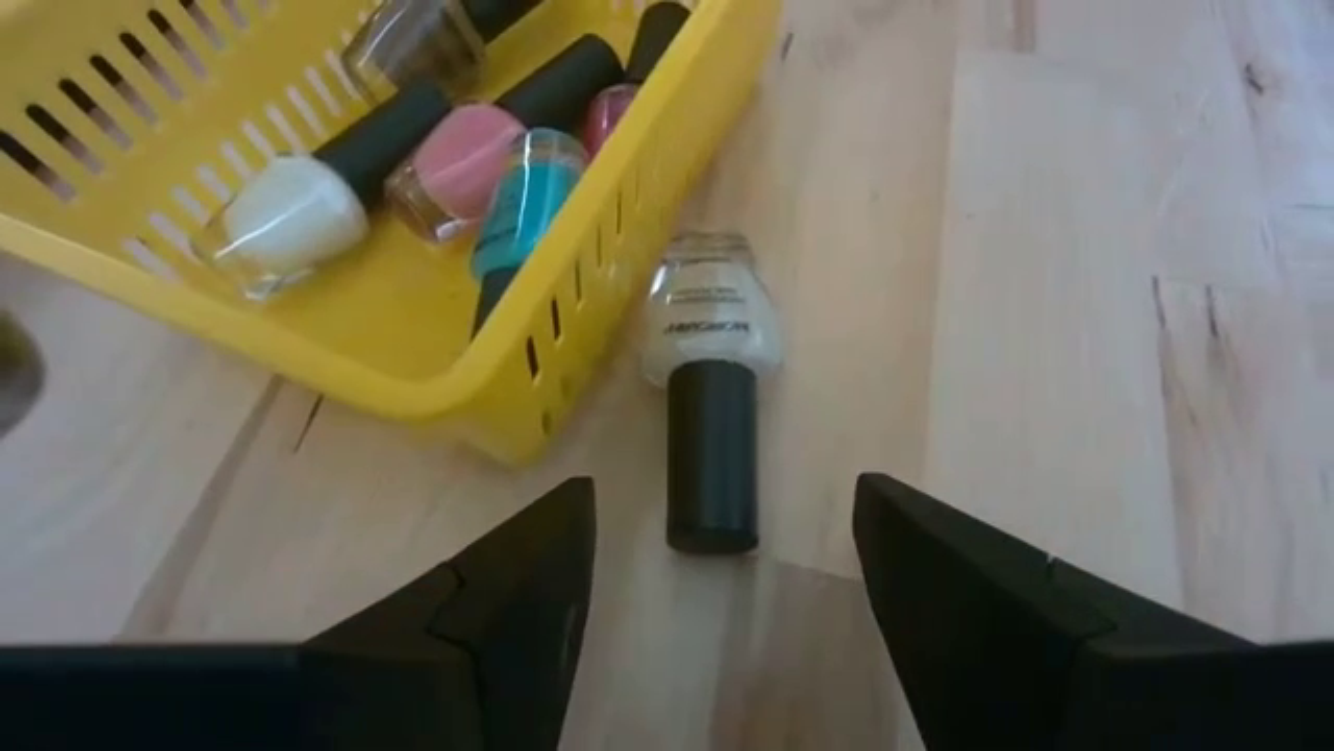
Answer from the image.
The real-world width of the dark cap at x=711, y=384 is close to 0.016 m.
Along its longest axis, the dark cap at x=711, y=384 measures 0.034 m.
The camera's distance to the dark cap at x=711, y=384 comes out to 0.122 m.
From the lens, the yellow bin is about 0.132 m away.
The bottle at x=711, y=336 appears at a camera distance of 0.127 m.
